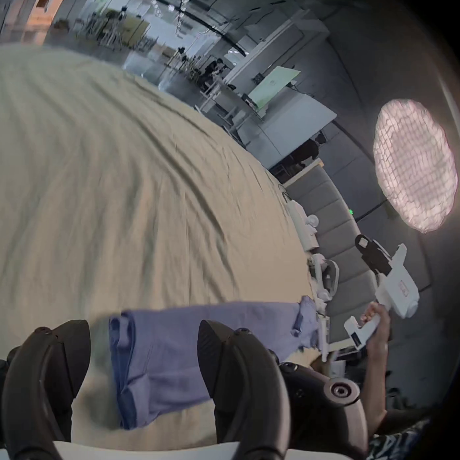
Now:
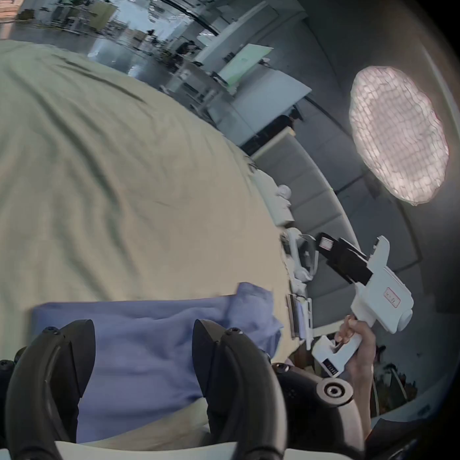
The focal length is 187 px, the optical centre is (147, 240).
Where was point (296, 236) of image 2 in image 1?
[320, 261]
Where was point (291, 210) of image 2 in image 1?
[316, 237]
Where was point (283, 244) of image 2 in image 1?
[310, 268]
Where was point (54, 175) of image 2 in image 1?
[182, 204]
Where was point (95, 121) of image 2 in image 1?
[188, 154]
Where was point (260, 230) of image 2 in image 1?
[294, 255]
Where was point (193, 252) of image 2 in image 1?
[261, 271]
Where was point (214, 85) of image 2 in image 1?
[244, 107]
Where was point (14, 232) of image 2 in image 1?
[169, 250]
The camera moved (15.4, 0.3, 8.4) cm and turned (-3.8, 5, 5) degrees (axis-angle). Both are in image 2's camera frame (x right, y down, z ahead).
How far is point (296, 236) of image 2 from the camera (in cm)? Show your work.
Match in image 1: (320, 261)
Lens distortion: too large to triangulate
Depth ≈ 67.5 cm
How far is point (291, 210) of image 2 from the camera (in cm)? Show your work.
Match in image 1: (316, 237)
Lens distortion: too large to triangulate
Depth ≈ 84.2 cm
